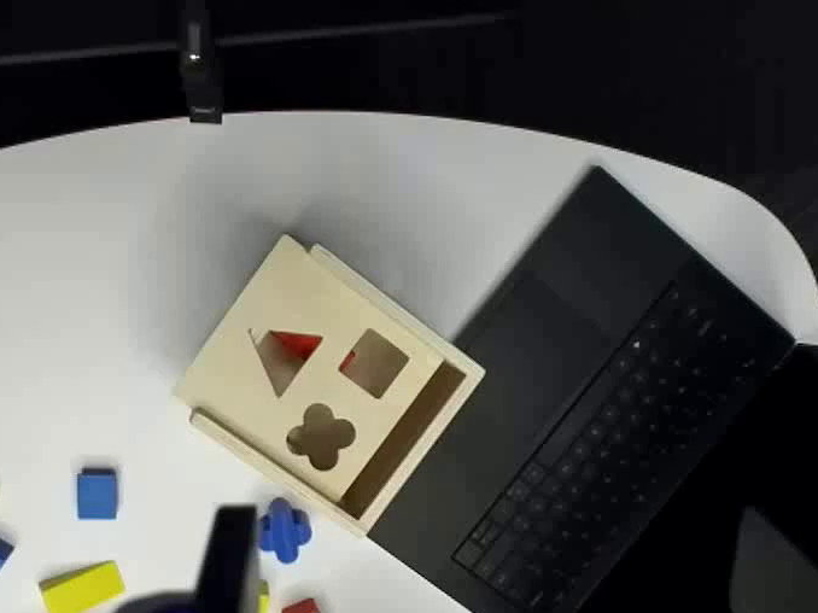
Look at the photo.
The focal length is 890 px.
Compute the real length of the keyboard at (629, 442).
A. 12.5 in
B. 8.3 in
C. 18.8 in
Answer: A
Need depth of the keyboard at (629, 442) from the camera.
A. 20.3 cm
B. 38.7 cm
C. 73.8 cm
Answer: C
